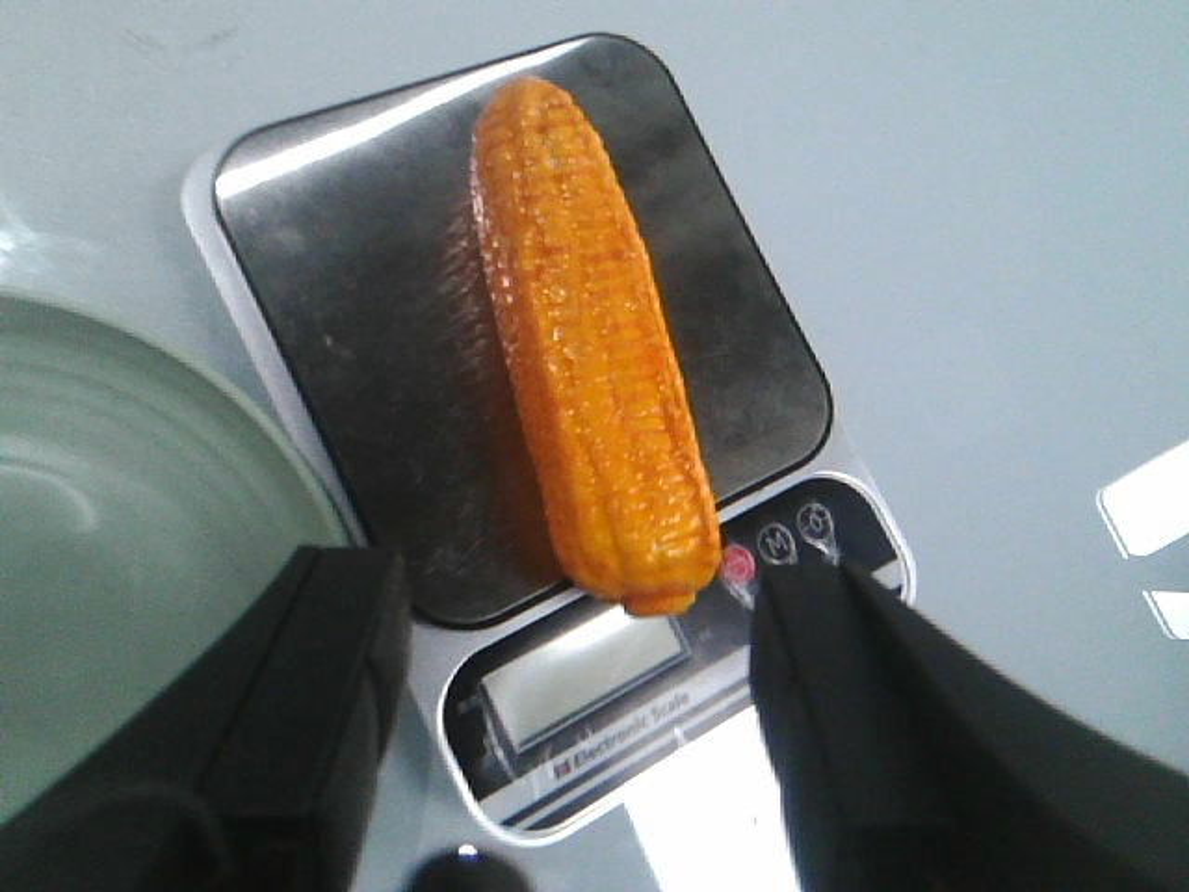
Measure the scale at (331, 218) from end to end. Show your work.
Actual span ≈ 19.2 cm
Edges: (403, 88), (711, 730)
Apparent span = √((711 − 403)² + (730 − 88)²) = 712 px
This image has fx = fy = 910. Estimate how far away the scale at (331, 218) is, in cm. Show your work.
Depth = focal length × actual span ÷ apparent span = 910 × 19.2 ÷ 712 = 24.5 cm
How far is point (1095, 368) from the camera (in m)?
0.34
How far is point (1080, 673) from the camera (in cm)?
30.4
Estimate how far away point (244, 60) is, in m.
0.28
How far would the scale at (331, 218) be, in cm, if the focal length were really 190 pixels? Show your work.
Depth = focal length × actual span ÷ apparent span = 190 × 19.2 ÷ 712 = 5.1 cm
